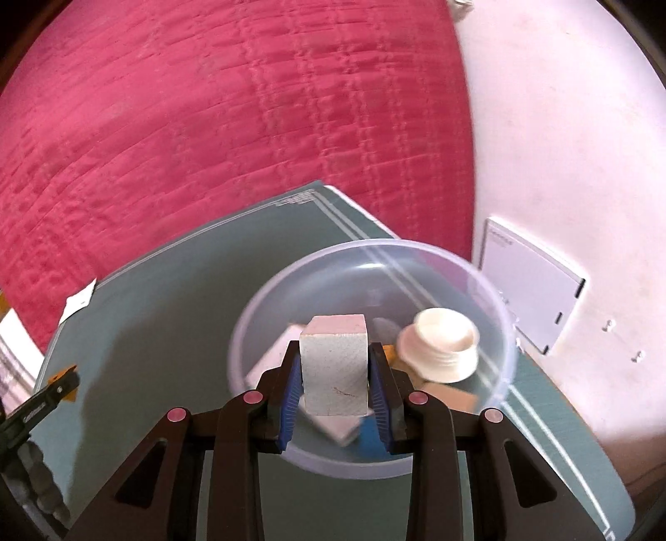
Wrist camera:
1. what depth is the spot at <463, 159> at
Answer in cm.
Depth: 64.3 cm.
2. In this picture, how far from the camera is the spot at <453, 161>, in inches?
It's roughly 25.1 in from the lens.
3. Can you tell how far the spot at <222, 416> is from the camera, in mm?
Somewhere near 65 mm.
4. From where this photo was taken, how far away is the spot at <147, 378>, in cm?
22.2 cm, roughly.
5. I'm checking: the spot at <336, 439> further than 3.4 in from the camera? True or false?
True
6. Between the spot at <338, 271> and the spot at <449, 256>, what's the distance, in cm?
About 11.7 cm, straight-line.
